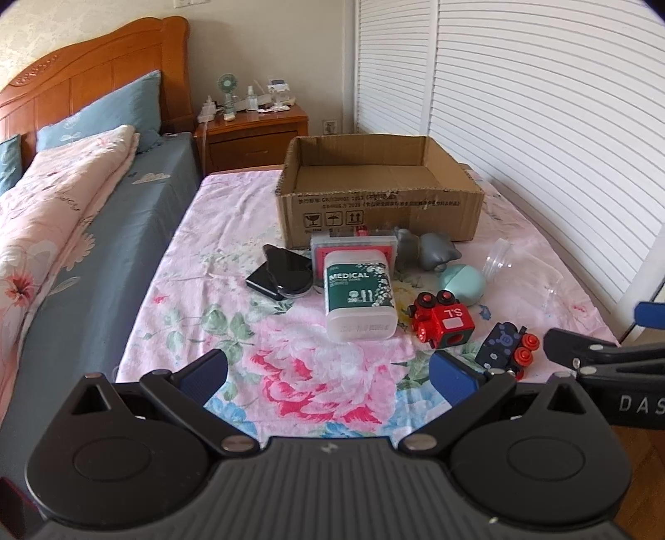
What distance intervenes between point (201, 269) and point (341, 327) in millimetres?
200

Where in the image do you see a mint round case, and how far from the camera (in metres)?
(461, 283), 0.305 metres

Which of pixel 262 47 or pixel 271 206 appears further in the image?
pixel 262 47

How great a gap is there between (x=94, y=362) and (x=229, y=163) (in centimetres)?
105.6

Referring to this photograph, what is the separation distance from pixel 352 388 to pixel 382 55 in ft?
4.346

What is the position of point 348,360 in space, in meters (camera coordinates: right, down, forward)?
(0.018, 0.072, 0.266)

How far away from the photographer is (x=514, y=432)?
5.5 cm

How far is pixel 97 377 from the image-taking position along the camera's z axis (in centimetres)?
7.4

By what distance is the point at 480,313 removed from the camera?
0.298 metres

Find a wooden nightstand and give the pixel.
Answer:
(254, 129)

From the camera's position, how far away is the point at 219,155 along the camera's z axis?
1.164 meters

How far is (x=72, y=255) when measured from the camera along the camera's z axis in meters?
0.532

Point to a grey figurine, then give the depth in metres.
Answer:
[428,249], 0.324 metres

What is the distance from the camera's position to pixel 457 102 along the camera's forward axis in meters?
0.692

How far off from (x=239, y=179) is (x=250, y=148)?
2.451ft

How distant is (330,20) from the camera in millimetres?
1172

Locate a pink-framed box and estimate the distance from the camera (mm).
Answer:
(355,245), 309 mm

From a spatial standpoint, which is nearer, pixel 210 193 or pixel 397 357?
pixel 397 357

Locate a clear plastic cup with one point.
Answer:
(522,272)

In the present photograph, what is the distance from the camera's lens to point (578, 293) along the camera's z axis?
1.012ft

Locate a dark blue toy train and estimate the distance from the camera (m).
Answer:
(505, 347), 0.234 m

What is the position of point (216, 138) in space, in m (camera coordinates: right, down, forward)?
(-0.457, -0.573, 1.108)

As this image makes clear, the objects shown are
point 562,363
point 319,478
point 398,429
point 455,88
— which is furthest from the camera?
point 455,88
